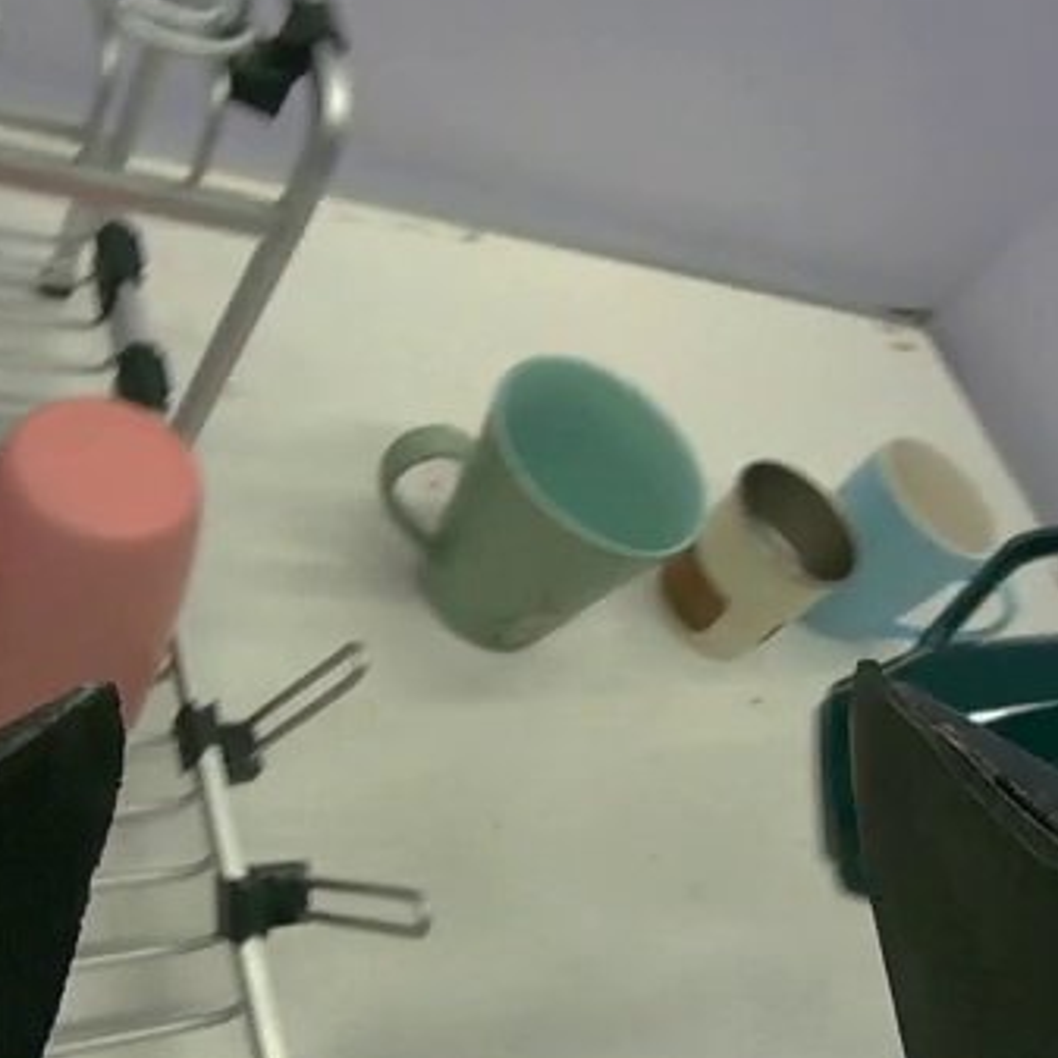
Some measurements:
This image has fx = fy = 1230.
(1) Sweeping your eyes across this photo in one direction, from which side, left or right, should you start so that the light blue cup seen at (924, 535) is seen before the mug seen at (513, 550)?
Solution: right
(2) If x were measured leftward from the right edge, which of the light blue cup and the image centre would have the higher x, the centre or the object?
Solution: the centre
